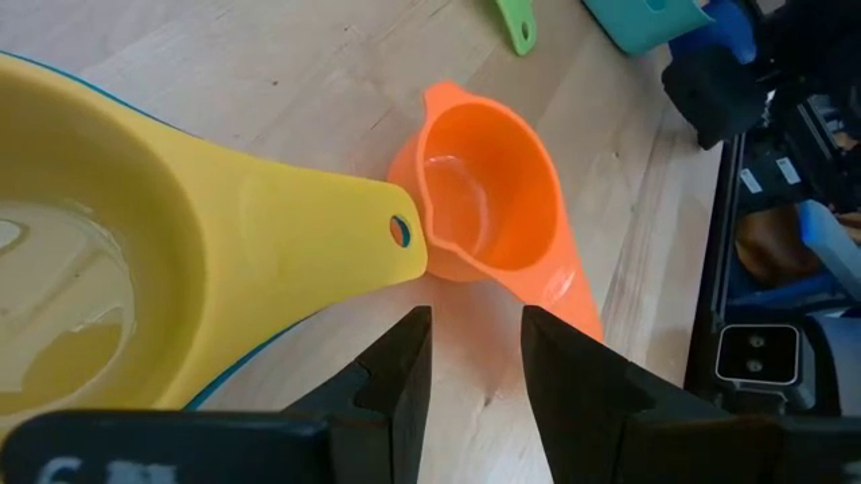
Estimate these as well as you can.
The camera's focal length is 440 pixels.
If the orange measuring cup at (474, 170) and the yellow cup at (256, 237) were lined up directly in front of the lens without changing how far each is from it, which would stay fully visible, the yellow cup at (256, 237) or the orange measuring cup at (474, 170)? the yellow cup
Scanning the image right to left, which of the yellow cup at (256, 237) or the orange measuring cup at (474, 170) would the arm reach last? the yellow cup
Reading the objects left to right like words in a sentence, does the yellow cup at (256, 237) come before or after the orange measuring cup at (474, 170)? before
